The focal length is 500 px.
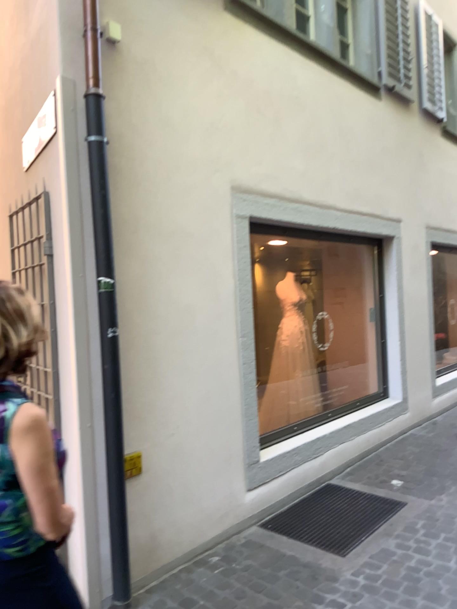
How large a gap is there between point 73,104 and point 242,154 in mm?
1296

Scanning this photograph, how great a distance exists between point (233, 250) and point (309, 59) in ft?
6.17

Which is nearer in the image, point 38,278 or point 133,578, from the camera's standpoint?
point 133,578

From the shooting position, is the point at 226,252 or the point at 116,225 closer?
the point at 116,225

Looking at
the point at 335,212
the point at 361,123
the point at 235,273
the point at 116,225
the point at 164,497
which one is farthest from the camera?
the point at 361,123

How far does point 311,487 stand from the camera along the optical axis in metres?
3.85

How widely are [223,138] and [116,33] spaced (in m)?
0.91

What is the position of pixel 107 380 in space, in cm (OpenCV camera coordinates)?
(-59, 38, 243)

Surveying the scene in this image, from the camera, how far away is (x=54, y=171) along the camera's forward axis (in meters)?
2.45

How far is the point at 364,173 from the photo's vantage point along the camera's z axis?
15.2 feet

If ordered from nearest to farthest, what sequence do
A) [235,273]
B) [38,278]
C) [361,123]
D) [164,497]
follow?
[164,497] < [38,278] < [235,273] < [361,123]

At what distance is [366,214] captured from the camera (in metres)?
4.61

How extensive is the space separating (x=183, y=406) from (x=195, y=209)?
1184mm

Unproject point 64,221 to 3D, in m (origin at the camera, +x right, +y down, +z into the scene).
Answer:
(-0.80, -0.39, 2.43)

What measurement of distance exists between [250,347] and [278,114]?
5.72ft

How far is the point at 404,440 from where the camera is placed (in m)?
4.87

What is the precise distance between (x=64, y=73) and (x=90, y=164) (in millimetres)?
471

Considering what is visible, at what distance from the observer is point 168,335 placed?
2.86 meters

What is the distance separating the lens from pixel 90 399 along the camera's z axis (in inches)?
96.0

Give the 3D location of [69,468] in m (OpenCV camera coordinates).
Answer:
(-0.84, 0.87, 2.63)

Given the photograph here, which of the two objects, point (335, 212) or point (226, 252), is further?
point (335, 212)

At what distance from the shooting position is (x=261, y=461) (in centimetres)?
350

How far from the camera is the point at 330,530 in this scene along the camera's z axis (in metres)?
3.17
